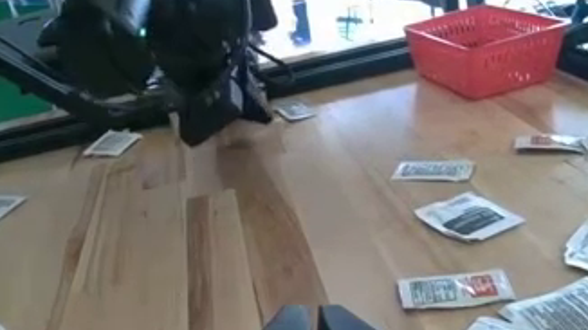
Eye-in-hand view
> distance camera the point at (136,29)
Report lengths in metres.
0.393 m.
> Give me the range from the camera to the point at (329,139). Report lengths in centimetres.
The point at (329,139) sits about 58.0 cm away.
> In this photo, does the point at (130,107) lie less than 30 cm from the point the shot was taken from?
No
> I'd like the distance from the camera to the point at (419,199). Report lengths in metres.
Roughly 0.447 m.
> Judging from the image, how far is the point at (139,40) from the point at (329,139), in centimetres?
Roughly 23.9 cm in a straight line.
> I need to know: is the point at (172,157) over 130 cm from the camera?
No
